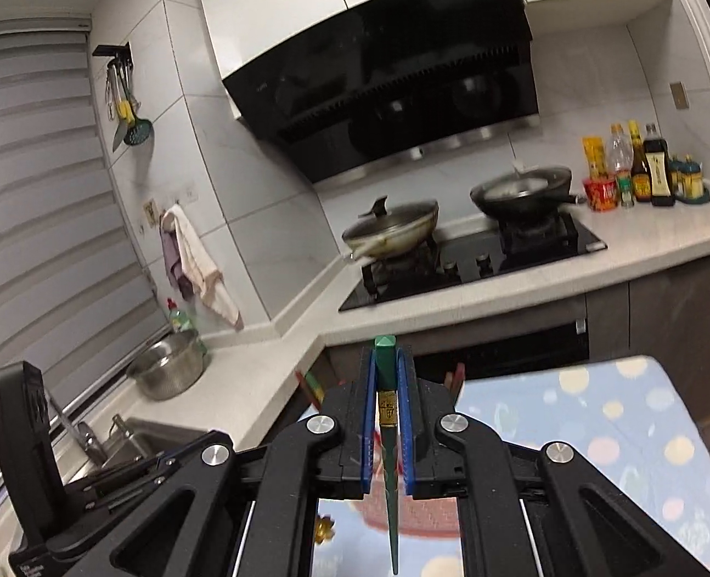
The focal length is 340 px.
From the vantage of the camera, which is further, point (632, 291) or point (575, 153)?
point (575, 153)

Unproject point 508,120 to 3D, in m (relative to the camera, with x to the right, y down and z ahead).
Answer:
(0.510, -0.571, 0.967)

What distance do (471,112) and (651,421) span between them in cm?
101.8

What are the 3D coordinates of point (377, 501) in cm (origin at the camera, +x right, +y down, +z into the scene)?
(2.0, 24.1, 33.1)

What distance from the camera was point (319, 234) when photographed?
52.08 inches

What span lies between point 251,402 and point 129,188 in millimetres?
842

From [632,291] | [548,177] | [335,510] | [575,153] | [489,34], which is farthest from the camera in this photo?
[575,153]

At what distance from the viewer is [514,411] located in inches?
18.44

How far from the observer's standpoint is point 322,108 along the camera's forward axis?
0.92 meters

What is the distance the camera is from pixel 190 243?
2.929 ft

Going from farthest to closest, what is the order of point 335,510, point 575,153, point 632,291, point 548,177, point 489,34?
point 575,153, point 548,177, point 489,34, point 632,291, point 335,510

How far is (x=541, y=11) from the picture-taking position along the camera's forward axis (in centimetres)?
61.1

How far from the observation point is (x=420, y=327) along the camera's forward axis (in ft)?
2.63

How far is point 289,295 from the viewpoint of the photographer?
3.503 feet

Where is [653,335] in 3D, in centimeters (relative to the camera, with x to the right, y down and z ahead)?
(76.0, 13.5, 61.9)

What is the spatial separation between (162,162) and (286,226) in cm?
47.5

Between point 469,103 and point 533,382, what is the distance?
88.8 cm

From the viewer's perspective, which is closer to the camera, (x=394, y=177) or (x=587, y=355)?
(x=587, y=355)

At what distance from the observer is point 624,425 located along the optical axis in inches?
13.13

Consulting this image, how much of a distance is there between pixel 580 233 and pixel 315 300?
0.87 m

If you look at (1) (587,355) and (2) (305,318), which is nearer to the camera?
(1) (587,355)

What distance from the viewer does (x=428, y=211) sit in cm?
97.1

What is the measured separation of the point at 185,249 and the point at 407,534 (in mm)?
881
